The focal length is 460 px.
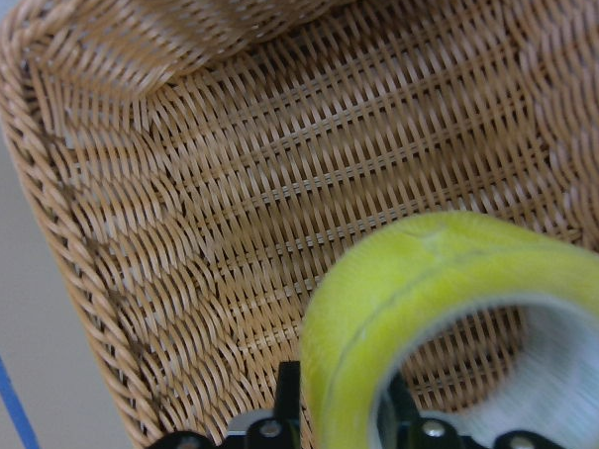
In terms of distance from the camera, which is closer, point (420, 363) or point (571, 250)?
point (571, 250)

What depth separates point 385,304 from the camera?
141mm

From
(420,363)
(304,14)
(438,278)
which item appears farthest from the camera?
(420,363)

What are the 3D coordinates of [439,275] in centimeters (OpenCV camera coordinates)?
(4.3, 1.6, 14.1)

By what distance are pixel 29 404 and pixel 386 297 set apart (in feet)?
0.877

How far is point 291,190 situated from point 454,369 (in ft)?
0.426

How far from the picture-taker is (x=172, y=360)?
215 mm

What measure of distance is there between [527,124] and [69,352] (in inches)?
11.50

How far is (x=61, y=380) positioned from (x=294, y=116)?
22.0 cm

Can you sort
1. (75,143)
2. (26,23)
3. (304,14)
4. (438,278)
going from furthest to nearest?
(304,14), (75,143), (26,23), (438,278)

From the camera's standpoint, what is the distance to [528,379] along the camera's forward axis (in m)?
0.222

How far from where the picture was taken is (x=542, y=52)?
0.214m

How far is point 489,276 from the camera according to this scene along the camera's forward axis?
0.139 meters

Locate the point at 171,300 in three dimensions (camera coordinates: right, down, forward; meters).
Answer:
(-0.063, 0.037, 0.226)

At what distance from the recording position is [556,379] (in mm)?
203

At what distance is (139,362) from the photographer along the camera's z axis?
19.7cm

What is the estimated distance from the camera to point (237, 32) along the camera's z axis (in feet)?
0.710

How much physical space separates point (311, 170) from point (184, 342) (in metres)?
0.107

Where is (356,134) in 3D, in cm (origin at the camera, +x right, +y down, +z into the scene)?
(2.9, -4.5, 23.2)

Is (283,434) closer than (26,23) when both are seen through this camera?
Yes

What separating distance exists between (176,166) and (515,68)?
0.579 ft

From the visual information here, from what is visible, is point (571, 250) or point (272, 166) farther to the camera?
point (272, 166)

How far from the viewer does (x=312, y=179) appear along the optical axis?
23.7 centimetres
